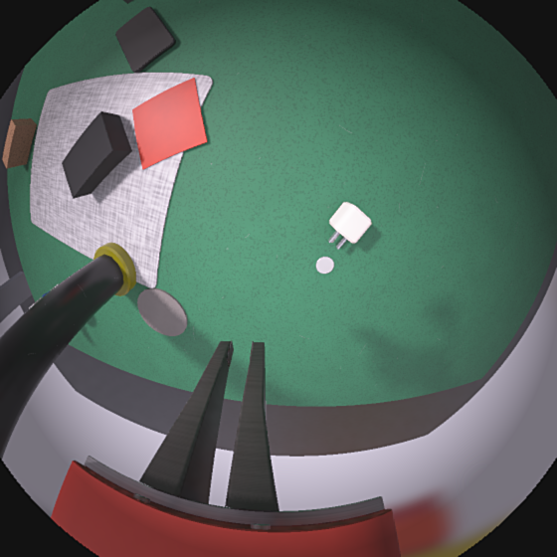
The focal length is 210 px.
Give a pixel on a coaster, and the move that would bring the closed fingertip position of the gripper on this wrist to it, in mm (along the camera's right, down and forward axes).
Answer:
[162,311], offset (-172, 16, 186)

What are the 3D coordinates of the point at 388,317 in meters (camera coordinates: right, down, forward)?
(0.181, 0.065, 0.301)

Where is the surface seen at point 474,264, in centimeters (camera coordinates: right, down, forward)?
(35.2, -2.6, 24.8)

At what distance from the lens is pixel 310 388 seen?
0.394m

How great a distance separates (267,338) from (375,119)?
0.348 m

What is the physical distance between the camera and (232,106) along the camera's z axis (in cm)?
17.2

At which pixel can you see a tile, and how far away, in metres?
[169,123], 0.173 metres

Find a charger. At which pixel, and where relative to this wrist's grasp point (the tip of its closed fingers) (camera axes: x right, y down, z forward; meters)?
(348,224), offset (0.093, -0.096, 0.082)

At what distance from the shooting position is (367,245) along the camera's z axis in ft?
0.808

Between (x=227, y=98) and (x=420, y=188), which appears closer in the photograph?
(x=227, y=98)

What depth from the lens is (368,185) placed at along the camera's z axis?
21.1 centimetres

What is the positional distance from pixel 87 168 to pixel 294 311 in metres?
0.362

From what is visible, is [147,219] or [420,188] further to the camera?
[147,219]

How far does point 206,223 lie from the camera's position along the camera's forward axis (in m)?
0.239

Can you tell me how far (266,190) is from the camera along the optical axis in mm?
220

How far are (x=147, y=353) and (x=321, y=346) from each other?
1.199ft

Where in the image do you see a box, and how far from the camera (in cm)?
[95,154], 14.9 cm

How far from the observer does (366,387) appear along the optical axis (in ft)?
1.307

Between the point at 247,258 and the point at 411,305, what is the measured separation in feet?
0.889

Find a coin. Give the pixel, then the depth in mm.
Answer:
(324, 265), 259 mm

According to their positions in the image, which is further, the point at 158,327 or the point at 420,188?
the point at 158,327

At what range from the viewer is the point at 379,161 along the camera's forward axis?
196 millimetres
